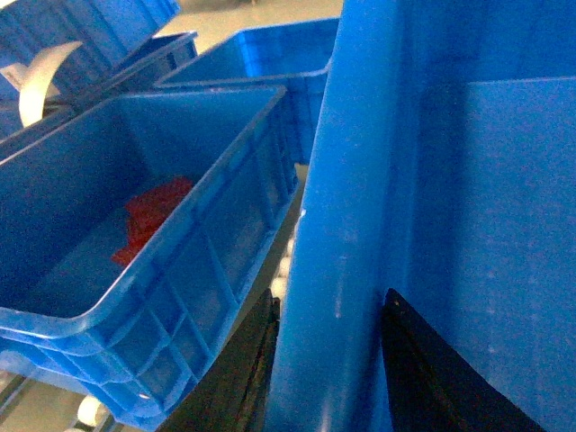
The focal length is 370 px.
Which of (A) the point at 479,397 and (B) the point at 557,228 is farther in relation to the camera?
(B) the point at 557,228

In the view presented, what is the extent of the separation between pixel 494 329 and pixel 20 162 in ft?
1.860

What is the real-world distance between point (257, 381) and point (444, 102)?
258 millimetres

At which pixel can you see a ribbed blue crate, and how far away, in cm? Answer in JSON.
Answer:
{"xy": [163, 271], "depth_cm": 29.4}

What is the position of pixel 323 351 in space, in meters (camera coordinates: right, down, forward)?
(0.005, 0.027, 0.076)

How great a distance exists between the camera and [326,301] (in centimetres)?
8.0

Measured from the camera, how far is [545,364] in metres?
0.191

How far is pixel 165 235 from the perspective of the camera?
0.934 feet

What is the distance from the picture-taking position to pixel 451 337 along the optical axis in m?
0.205

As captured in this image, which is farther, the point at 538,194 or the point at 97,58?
the point at 97,58

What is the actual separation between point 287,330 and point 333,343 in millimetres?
10

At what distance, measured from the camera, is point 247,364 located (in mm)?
71

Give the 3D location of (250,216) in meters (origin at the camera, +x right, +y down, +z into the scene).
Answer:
(-0.057, -0.007, 0.451)

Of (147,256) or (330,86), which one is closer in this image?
(330,86)

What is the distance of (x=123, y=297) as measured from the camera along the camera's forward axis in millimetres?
253

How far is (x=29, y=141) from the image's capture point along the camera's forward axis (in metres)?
0.557

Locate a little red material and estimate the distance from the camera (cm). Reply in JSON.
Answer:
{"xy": [148, 217], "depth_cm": 53.6}

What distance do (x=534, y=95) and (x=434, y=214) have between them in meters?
0.116

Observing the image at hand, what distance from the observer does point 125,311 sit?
10.13 inches
